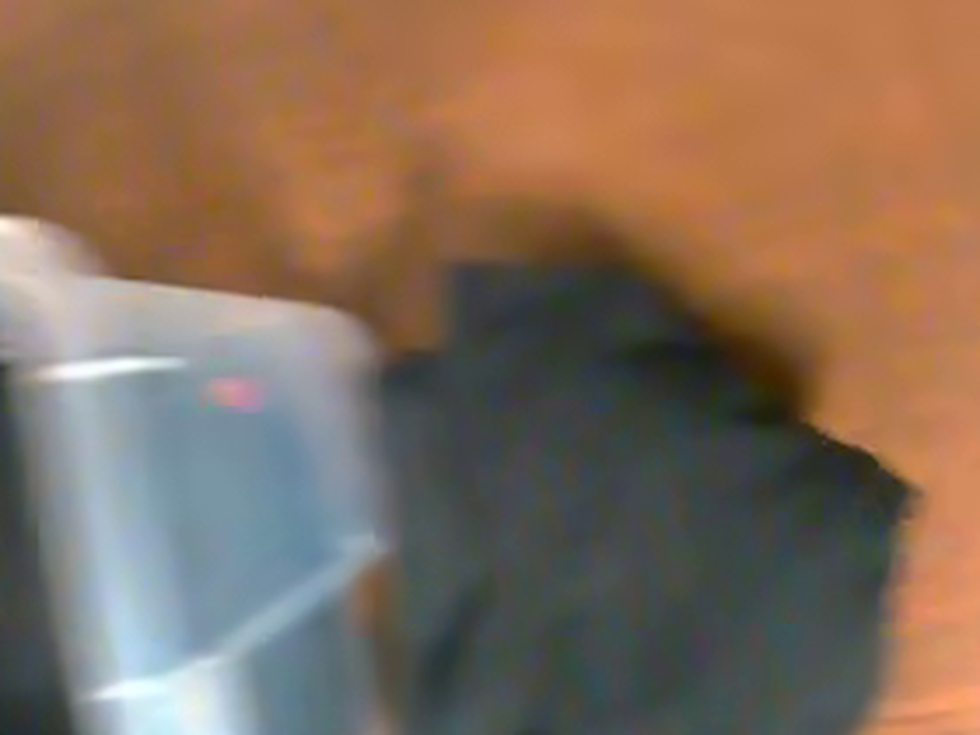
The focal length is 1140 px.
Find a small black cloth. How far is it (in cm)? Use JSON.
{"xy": [645, 530], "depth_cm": 24.0}
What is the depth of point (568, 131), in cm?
30.0
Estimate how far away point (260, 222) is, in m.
0.341
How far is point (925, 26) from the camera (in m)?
0.262
